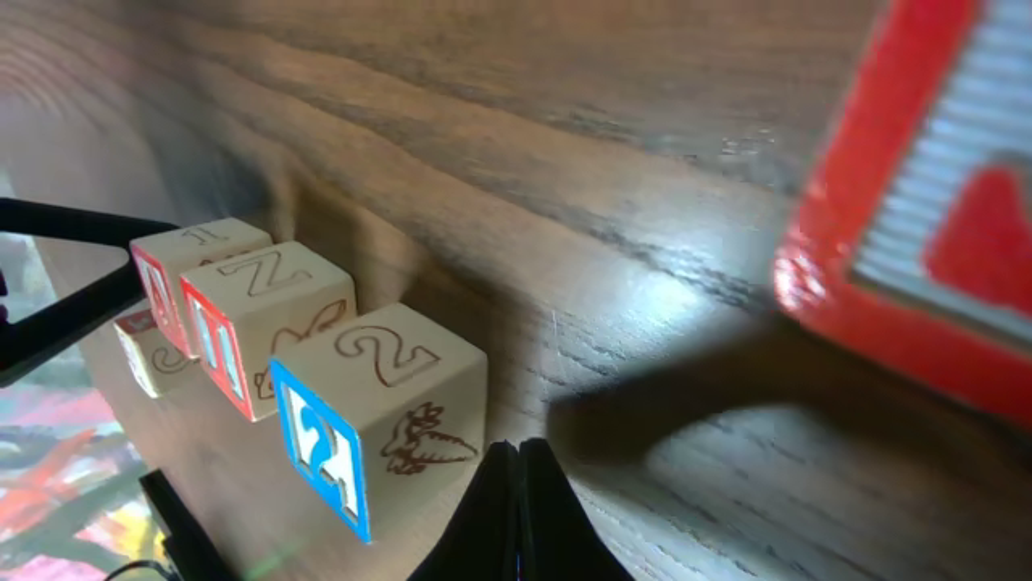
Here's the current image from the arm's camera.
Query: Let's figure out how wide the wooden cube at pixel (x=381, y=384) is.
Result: 4.3 cm
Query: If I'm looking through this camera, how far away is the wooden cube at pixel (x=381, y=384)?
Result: 9.2 cm
